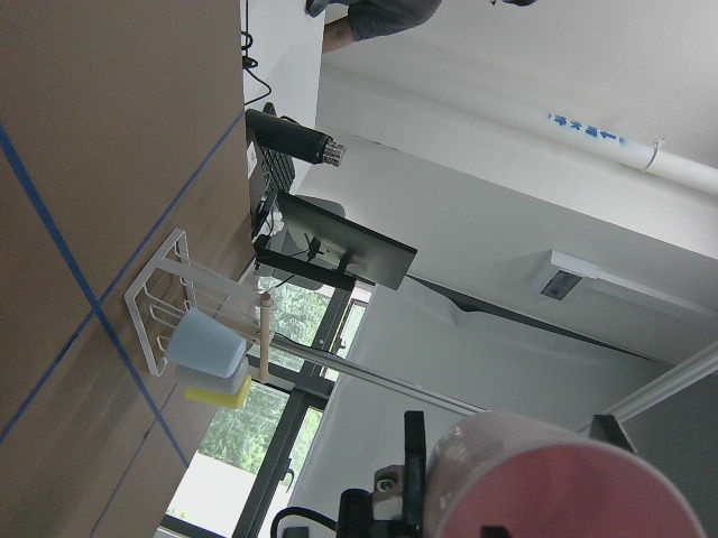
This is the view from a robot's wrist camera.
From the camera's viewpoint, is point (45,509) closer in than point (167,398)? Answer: yes
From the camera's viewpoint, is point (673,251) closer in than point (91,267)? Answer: no
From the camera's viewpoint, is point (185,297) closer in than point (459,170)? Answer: yes
